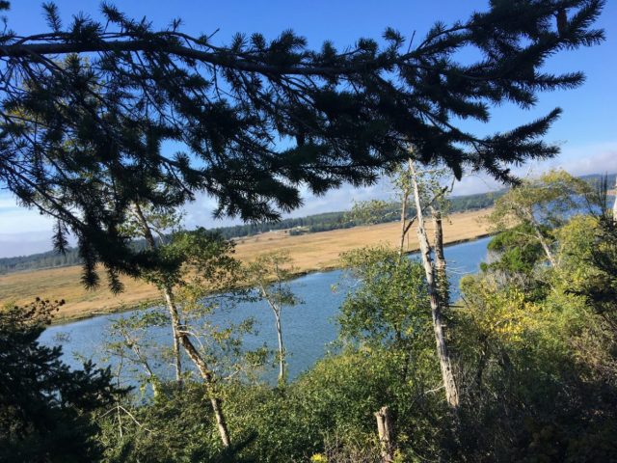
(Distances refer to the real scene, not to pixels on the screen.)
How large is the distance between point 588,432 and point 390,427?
5736 millimetres

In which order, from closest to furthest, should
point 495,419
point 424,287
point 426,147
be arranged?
1. point 426,147
2. point 495,419
3. point 424,287

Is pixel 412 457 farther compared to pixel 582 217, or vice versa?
pixel 582 217

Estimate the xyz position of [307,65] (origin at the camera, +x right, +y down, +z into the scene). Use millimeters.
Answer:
(-9, -996, 2703)

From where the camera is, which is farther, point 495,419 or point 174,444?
point 174,444

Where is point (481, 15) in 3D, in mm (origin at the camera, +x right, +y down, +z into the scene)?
(937, -1167, 2445)

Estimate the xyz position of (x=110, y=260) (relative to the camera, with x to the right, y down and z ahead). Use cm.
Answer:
(-121, 18, 275)

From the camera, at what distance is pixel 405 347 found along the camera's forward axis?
12.1 metres

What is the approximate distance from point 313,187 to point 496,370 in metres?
11.8

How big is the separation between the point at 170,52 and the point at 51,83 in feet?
2.59

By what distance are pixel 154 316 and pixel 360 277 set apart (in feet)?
19.5

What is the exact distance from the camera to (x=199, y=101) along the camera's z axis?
8.92ft

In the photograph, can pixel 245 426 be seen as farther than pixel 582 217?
No

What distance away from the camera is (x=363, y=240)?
218ft

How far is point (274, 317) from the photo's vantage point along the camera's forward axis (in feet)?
93.6

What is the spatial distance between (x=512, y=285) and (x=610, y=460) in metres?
17.4

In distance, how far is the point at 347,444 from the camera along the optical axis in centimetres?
1020

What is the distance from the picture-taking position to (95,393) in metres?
3.02

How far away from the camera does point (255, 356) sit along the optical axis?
1005 cm

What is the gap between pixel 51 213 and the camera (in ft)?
9.12

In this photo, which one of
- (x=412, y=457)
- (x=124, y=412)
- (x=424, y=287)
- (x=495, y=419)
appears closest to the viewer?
(x=495, y=419)

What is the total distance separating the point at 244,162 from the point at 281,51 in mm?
769

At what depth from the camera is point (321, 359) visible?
1762 cm
